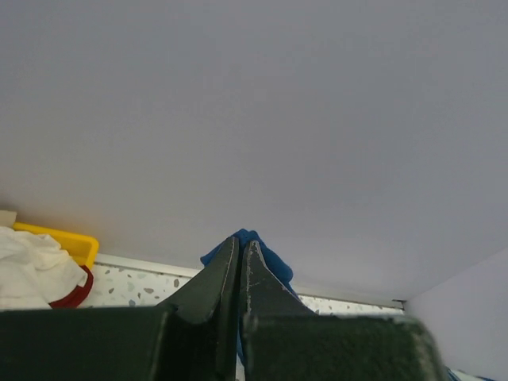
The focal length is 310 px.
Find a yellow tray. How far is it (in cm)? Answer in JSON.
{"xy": [82, 248], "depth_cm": 58.7}
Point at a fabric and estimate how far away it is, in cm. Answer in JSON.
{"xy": [40, 273], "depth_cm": 52.5}
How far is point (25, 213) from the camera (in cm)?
54.6
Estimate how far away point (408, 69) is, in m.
0.40
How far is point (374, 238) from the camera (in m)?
0.71
